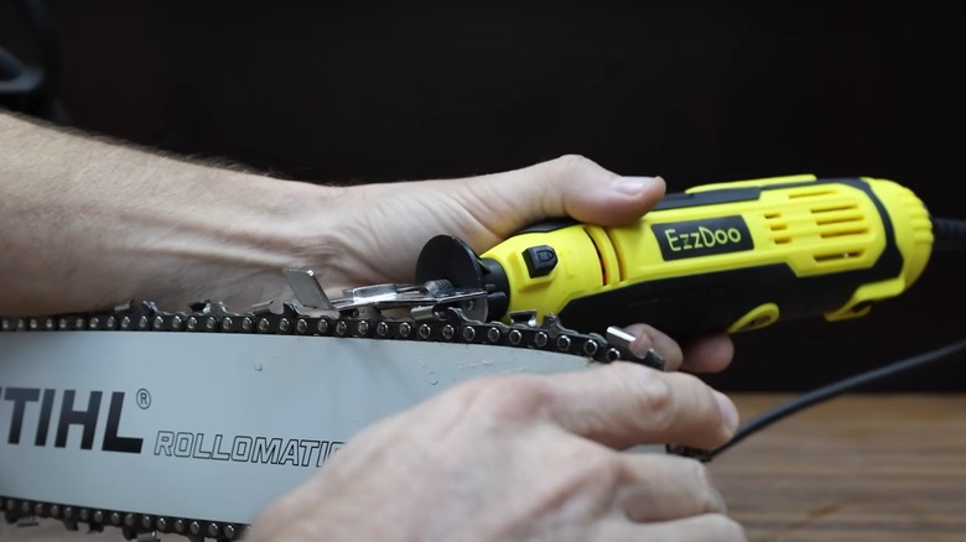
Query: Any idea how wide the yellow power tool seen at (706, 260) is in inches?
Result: roughly 2 inches
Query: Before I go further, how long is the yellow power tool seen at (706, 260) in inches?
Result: roughly 8 inches
